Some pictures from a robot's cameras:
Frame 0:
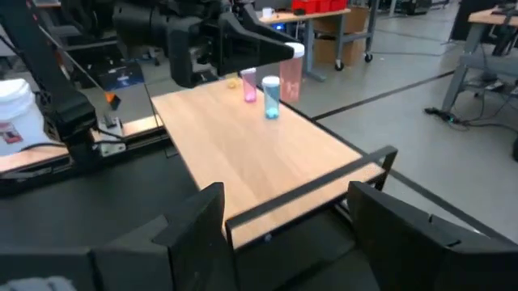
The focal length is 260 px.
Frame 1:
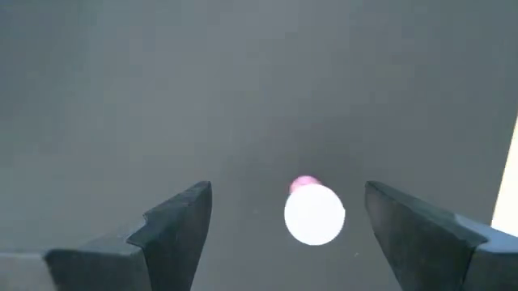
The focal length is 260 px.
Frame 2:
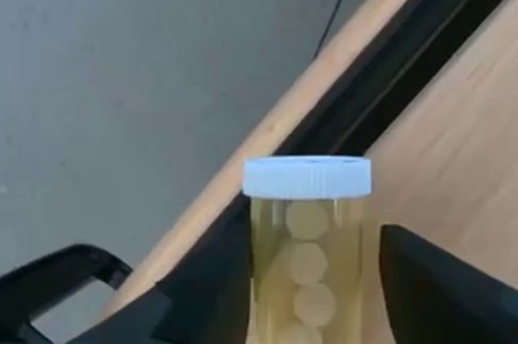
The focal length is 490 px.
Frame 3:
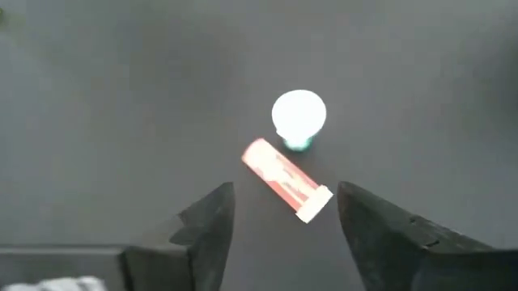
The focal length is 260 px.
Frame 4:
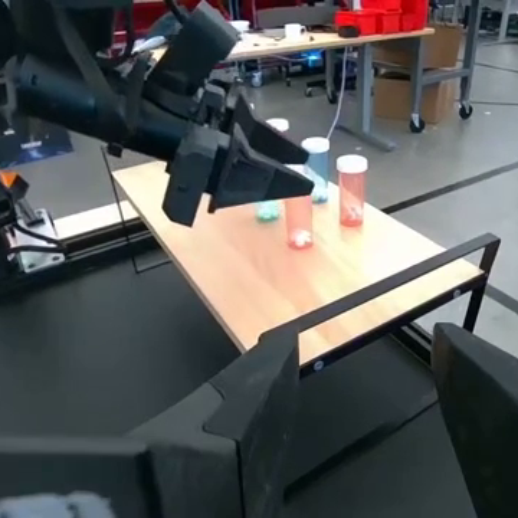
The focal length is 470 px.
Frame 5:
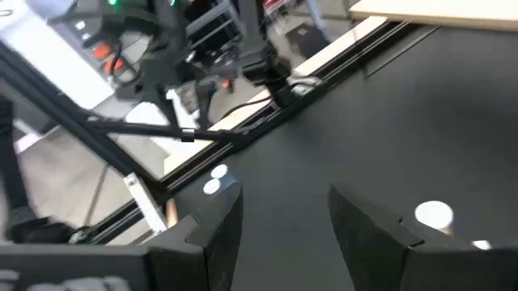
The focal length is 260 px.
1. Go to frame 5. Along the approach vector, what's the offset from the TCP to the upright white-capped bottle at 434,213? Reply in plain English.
The gripper's remaining advance to be level with the upright white-capped bottle at 434,213 is 109 mm.
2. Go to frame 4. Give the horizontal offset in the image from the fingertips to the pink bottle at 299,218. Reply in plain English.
The lateral shift required before the jaws line up with the pink bottle at 299,218 is 28 mm left.
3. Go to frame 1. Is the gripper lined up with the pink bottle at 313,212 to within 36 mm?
Yes
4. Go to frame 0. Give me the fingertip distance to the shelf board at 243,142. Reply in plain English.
The distance from the fingertips to the shelf board at 243,142 is 267 mm.
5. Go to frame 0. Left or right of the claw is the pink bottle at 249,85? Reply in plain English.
The lateral correction needed for the pink bottle at 249,85 is to the left.
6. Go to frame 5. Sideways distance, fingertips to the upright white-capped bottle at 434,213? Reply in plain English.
The horizontal offset in the image from the tool tip to the upright white-capped bottle at 434,213 is 152 mm right.
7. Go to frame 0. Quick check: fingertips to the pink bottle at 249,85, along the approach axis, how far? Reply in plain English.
Along the gripper's pointing direction, the pink bottle at 249,85 lies ahead of the fingertips by 379 mm.
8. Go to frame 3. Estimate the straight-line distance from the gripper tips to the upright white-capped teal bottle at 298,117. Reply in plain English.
The gap from the gripper tips to the upright white-capped teal bottle at 298,117 is around 48 mm.
